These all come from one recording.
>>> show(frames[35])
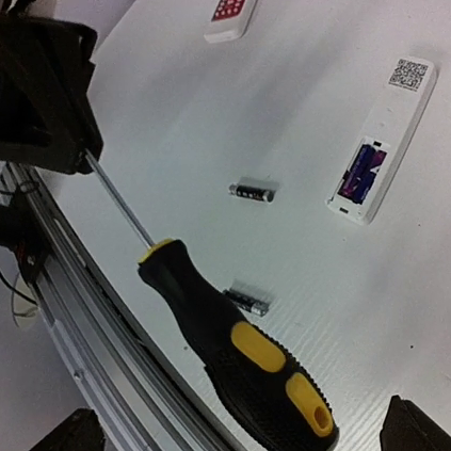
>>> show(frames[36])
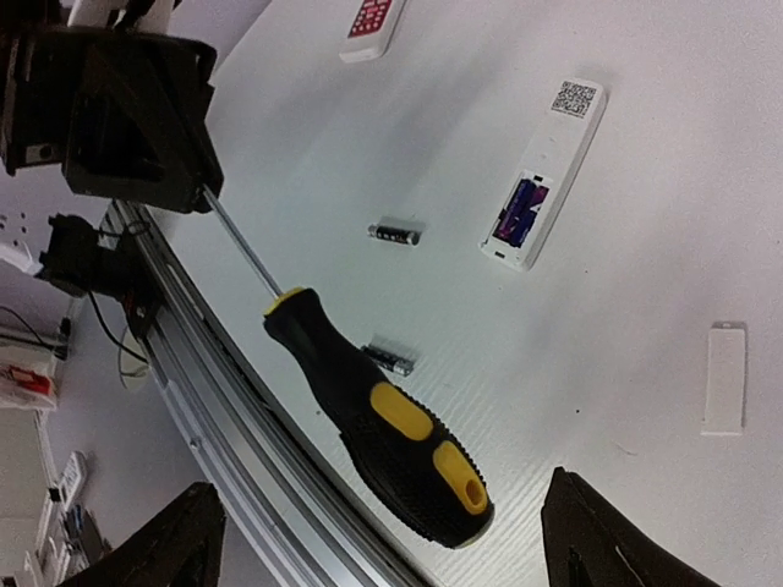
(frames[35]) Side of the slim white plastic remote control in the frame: right.
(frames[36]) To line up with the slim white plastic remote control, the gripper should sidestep right.
